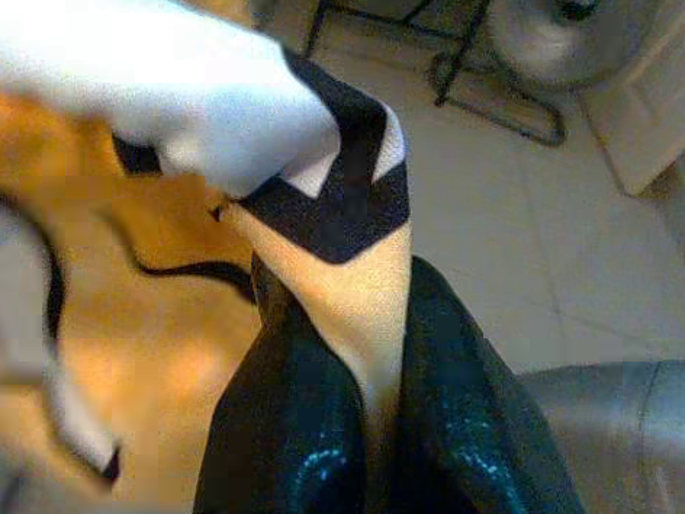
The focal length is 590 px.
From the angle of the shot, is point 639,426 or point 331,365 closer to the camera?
point 331,365

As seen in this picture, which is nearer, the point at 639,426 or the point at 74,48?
the point at 74,48

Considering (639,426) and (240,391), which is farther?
(639,426)

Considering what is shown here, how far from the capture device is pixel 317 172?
0.070m

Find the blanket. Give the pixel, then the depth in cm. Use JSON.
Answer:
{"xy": [340, 253], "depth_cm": 6.7}

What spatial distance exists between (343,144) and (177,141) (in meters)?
0.020

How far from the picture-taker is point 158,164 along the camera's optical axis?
7.2cm

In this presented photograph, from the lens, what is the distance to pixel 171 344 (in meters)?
0.141

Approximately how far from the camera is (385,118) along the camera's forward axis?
0.237 feet

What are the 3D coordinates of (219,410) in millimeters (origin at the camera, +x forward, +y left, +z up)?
(65, 14, -17)

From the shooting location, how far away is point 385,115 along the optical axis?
0.072 metres

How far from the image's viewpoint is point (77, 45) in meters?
0.068

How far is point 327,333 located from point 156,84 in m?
0.035

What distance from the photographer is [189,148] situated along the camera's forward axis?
68mm

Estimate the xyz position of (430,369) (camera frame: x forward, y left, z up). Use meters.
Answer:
(0.065, -0.009, -0.012)

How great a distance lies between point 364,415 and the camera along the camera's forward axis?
6.7 cm

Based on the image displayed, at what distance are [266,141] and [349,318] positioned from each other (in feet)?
0.074
